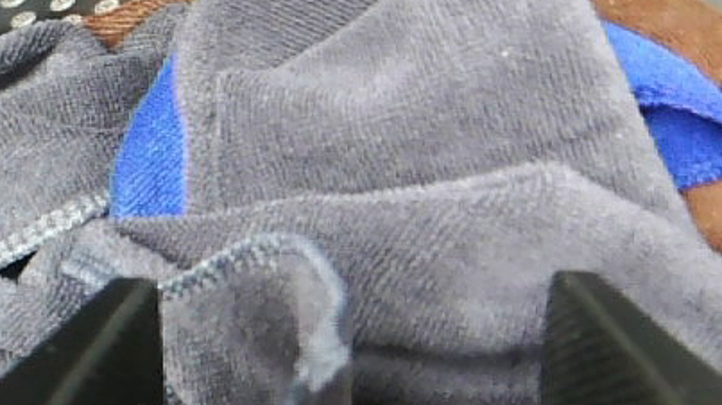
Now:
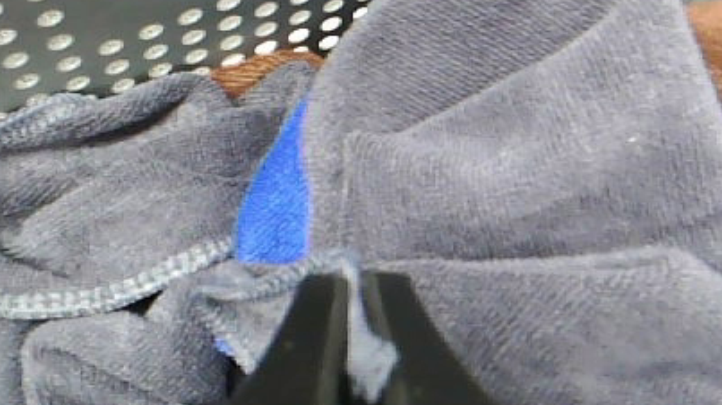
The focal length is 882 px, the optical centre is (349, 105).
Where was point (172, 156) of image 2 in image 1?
[39, 110]
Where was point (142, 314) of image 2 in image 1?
[14, 278]
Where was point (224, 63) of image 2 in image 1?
[97, 10]
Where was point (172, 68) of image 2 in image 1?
[37, 17]
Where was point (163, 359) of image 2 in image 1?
[39, 322]
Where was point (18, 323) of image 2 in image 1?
out of view
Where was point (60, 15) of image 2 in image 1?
out of view
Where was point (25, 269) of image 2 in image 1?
out of view
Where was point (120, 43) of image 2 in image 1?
out of view
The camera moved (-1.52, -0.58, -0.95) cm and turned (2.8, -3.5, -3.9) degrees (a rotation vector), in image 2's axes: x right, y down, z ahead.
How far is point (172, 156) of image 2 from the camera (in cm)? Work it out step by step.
Same point in image 1: (39, 110)
Lens distortion: small
Corrected for the turn = (39, 110) rotated by (-2.8, 3.5, 3.9) degrees = (97, 134)
Shift in x = 97 - 172 = -75 px
Pixels from centre = 97 - 349 = -252 px
Depth = (focal length · move right - pixels from centre · move ahead) / shift = (882 · (-1.52) - (-252) · (-0.95)) / (-75) = (-1340.64 - 239.4) / (-75) = -1580.04 / (-75) = 21.1 cm
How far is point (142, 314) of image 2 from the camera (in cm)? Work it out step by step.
Same point in image 1: (14, 278)
Lens distortion: small
Corrected for the turn = (14, 278) rotated by (-2.8, 3.5, 3.9) degrees = (59, 298)
Shift in x = 59 - 142 = -83 px
Pixels from centre = 59 - 349 = -290 px
Depth = (focal length · move right - pixels from centre · move ahead) / shift = (882 · (-1.52) - (-290) · (-0.95)) / (-83) = (-1340.64 - 275.5) / (-83) = -1616.14 / (-83) = 19.5 cm
